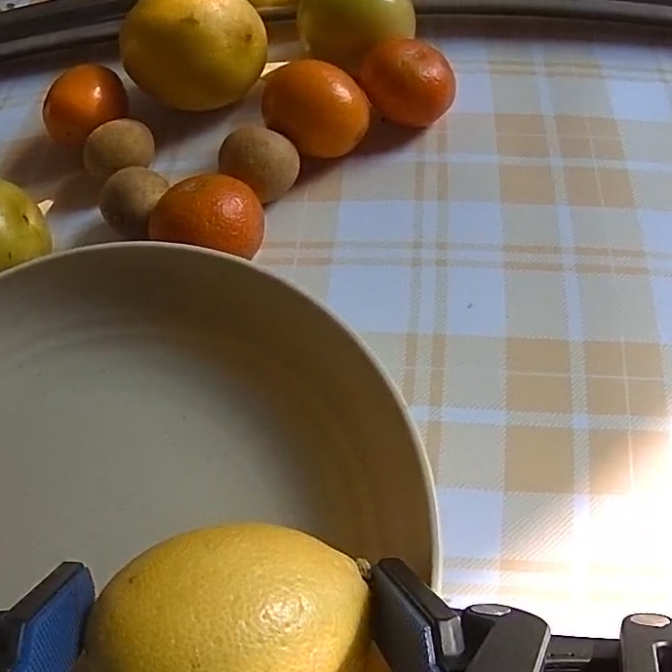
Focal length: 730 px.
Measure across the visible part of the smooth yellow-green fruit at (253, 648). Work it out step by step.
Real size ≈ 4.9 cm
Edge pixels: (85, 648), (368, 648)
Apparent size = 368 − 85 = 283 px
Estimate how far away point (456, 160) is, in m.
0.245
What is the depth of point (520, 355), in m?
0.203
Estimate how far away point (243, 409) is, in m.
0.209
